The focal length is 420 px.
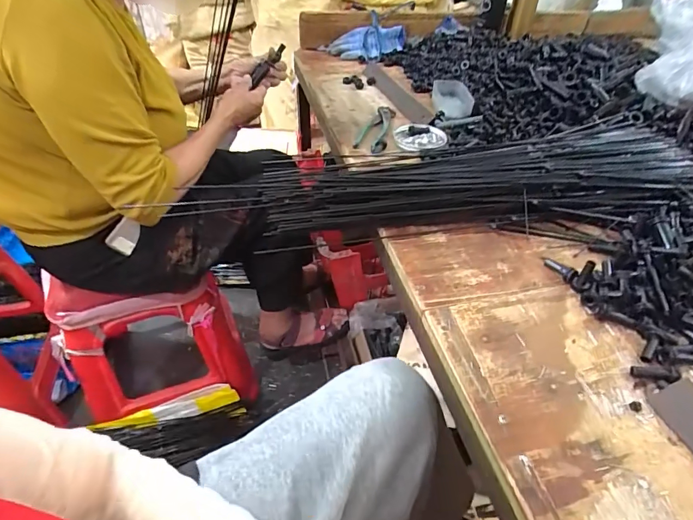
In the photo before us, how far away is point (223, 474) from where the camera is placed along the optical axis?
41.2 centimetres

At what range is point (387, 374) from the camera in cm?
44.3

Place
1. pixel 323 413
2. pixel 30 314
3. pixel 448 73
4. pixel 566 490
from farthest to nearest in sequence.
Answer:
pixel 30 314
pixel 448 73
pixel 323 413
pixel 566 490

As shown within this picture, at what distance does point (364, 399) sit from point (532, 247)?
29.3 cm

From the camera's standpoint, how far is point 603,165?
57.4 centimetres

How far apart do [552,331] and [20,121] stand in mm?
714

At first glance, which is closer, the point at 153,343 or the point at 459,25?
the point at 459,25

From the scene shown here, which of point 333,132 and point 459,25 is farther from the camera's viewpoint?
point 459,25

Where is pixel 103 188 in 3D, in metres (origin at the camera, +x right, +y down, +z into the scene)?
(-0.352, -0.104, 0.610)

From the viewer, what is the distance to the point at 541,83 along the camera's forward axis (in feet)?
2.813

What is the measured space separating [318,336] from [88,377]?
523 millimetres

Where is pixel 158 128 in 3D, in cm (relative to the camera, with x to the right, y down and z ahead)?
(-29.3, -20.5, 65.9)

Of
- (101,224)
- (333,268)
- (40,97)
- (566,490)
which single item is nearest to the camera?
(566,490)

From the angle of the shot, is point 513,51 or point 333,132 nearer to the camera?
point 333,132

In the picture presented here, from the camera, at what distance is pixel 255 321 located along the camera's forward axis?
53.59 inches

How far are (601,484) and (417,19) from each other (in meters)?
1.108

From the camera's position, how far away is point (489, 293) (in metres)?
0.477

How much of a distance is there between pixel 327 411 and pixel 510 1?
45.60 inches

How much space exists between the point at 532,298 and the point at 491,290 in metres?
0.044

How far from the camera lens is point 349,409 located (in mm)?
421

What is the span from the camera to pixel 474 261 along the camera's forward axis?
1.699 feet

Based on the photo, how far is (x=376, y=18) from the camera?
1.054 meters

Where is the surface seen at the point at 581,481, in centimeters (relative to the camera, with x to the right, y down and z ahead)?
(18.3, 17.3, 33.0)
